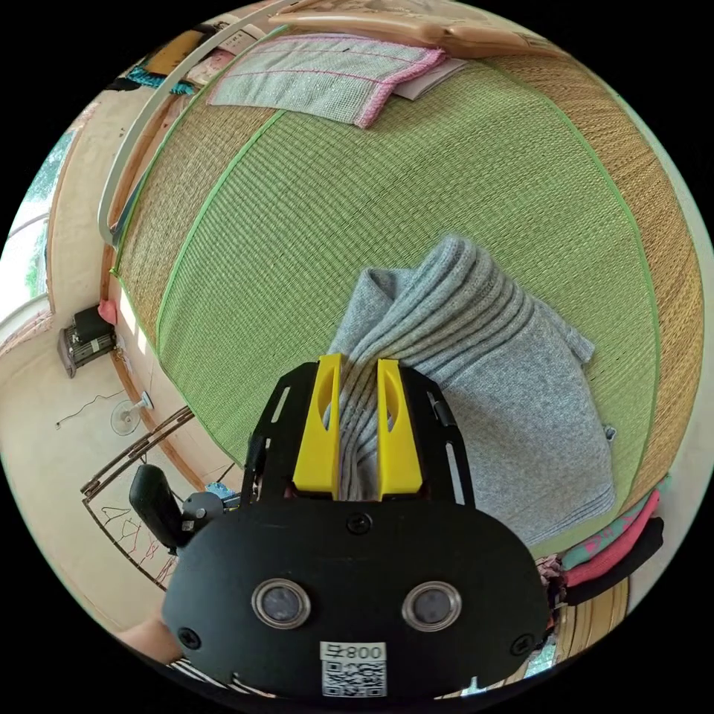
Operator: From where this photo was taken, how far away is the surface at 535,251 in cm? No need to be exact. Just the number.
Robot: 14
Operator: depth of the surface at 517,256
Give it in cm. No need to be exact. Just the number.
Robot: 15
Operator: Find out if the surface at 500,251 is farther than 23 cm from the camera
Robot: no
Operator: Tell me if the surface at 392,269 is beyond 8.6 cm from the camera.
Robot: yes
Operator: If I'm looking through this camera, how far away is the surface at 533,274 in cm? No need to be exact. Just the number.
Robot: 15
